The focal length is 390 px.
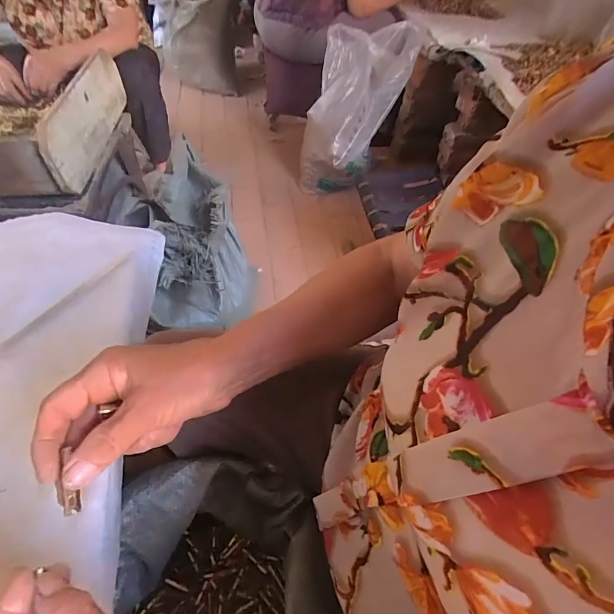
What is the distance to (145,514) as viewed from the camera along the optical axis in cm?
40.6

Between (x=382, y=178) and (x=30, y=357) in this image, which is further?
(x=382, y=178)

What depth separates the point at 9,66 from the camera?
97.1 centimetres

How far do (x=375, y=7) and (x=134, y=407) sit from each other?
1.699 m

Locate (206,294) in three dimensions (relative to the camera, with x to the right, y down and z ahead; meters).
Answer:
(-0.221, -0.028, 0.859)

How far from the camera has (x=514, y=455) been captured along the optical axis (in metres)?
0.174

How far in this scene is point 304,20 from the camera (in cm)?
154.9

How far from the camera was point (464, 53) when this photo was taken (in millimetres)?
1287

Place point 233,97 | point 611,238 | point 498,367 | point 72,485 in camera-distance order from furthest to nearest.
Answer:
point 233,97 → point 72,485 → point 498,367 → point 611,238

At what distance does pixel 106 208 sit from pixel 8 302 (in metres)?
0.759

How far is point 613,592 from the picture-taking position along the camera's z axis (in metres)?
0.143

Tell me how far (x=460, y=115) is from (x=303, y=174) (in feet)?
1.982

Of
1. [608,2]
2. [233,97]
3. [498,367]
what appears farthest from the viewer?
[233,97]

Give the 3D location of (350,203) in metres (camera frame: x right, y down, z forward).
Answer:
(0.169, -0.400, 1.511)

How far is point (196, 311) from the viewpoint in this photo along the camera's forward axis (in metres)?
0.853

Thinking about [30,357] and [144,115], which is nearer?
[30,357]

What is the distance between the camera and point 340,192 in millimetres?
1564

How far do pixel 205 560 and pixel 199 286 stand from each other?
517 mm

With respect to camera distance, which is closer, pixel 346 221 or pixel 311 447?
pixel 311 447

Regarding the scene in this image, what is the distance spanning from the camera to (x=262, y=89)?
216.5 centimetres

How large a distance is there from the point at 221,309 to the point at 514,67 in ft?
4.005

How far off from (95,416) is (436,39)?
5.479ft

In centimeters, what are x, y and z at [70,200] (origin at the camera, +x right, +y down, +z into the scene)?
(-49.7, -22.3, 82.0)
